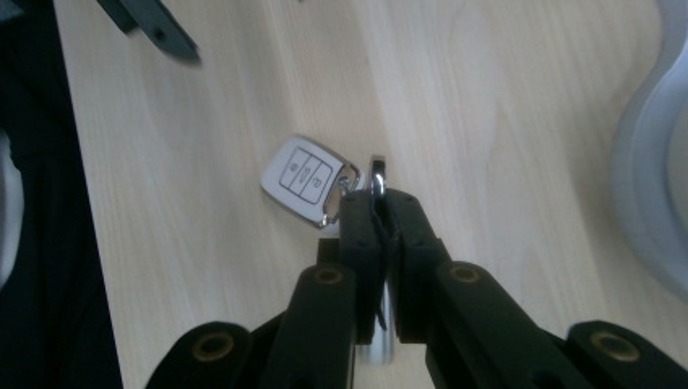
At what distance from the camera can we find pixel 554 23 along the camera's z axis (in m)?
0.210

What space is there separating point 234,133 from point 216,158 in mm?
18

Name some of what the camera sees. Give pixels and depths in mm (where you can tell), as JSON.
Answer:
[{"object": "white car key fob", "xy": [301, 175], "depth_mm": 198}, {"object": "metal carabiner clip", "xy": [377, 183]}]

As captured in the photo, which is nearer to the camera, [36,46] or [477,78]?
[477,78]

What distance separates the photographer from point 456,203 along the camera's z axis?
0.683ft

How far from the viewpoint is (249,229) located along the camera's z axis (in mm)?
213

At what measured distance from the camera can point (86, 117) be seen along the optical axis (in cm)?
22.1

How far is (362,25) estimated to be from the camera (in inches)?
8.49

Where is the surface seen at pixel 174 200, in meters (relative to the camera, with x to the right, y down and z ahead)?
(-0.104, 0.004, 0.216)

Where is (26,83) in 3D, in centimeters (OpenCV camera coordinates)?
(-27.4, -9.6, 30.3)

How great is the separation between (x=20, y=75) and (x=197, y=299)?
0.271 metres

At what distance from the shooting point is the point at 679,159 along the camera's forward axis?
0.157 meters

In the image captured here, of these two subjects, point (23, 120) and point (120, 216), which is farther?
point (23, 120)

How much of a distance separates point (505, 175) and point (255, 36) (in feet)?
0.571

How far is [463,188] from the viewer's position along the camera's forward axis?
20.8 cm

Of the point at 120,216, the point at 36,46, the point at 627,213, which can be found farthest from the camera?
the point at 36,46

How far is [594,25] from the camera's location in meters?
0.209

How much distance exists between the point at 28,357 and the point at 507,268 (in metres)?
0.346
